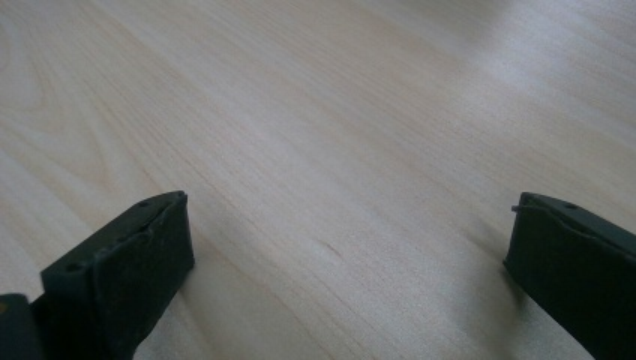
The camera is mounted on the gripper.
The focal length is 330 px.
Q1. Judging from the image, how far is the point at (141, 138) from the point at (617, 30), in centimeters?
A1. 20.2 cm or so.

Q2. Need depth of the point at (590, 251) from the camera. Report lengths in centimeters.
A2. 5.8 cm from the camera.

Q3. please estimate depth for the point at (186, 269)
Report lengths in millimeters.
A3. Looks like 92 mm.

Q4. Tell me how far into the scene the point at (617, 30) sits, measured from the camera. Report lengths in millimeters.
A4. The camera is 142 mm from the point at (617, 30).

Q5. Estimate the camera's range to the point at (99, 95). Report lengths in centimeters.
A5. Its depth is about 12.6 cm.

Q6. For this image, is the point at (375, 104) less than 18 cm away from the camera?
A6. Yep

